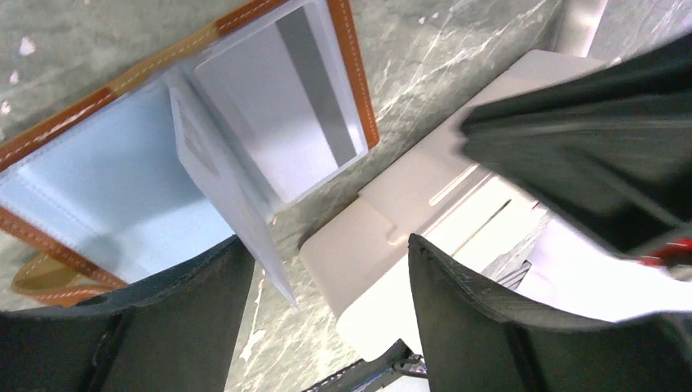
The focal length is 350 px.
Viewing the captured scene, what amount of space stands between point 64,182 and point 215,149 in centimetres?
5.3

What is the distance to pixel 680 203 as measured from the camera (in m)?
0.127

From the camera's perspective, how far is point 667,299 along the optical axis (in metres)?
0.577

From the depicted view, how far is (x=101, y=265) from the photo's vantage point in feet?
0.477

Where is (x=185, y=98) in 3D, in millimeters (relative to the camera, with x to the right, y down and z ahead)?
(-60, -37, 131)

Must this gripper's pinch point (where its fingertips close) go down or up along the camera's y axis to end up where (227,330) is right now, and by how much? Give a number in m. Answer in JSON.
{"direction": "down", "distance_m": 0.026}

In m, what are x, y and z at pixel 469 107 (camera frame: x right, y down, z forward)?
(0.093, -0.068, 0.262)

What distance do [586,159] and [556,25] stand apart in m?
0.217

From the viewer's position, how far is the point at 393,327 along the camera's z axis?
0.784ft

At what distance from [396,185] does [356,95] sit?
0.074 m

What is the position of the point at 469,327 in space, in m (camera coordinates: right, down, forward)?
(0.027, 0.028, 0.076)

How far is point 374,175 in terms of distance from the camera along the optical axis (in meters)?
0.248

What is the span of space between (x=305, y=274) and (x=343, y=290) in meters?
0.069

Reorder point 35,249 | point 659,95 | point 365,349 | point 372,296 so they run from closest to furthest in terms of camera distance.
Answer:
point 659,95, point 35,249, point 372,296, point 365,349

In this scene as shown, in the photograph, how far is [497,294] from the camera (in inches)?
3.30

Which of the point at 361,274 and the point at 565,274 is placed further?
the point at 565,274

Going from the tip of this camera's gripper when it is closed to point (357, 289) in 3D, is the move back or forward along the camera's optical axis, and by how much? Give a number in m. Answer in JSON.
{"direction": "forward", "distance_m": 0.045}

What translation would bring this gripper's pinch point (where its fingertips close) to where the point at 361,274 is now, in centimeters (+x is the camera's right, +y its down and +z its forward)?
(1.5, 2.6, 5.1)

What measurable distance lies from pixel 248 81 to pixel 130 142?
5.2cm

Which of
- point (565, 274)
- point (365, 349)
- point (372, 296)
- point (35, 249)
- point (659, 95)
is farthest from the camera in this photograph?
point (565, 274)

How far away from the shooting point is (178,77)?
5.18 inches

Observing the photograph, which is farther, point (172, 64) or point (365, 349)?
point (365, 349)

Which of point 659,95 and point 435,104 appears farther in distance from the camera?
point 435,104

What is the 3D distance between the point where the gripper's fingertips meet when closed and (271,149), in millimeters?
53

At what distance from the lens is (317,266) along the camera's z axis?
0.218m

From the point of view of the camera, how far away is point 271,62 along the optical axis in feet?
0.492

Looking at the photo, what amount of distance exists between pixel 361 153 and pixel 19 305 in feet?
0.561
